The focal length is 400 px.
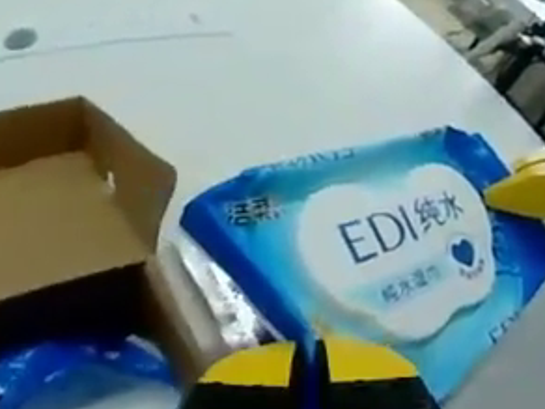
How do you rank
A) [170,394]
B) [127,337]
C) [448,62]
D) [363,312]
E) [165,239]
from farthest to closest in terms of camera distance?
1. [448,62]
2. [165,239]
3. [170,394]
4. [127,337]
5. [363,312]

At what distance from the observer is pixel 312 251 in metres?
0.14

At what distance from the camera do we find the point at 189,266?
25.6cm

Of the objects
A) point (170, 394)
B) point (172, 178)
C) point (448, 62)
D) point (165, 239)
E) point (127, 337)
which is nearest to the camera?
point (172, 178)

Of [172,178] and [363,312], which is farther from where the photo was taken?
[172,178]

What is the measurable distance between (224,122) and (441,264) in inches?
9.53

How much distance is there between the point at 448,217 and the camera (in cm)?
17.5

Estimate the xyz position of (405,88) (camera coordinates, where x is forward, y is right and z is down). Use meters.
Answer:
(0.486, 0.177, -0.153)

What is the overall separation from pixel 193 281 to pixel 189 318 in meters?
0.03

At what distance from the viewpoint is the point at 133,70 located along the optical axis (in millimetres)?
352

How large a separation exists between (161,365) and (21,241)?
8.9 centimetres

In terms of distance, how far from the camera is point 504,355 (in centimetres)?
28.1

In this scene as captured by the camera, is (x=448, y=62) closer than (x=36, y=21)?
No

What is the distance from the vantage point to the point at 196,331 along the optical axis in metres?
0.23

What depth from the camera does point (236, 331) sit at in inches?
9.38

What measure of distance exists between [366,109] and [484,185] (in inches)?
10.06

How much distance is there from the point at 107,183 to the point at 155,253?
0.08m

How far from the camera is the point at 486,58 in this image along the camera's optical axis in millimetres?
1987

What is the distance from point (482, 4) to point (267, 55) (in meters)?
2.19

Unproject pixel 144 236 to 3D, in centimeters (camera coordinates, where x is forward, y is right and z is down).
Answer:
(17.0, -5.7, 1.5)

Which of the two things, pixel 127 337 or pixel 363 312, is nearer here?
pixel 363 312

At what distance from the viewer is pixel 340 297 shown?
138 mm

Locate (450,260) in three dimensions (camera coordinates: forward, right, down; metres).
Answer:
(0.163, 0.079, 0.027)
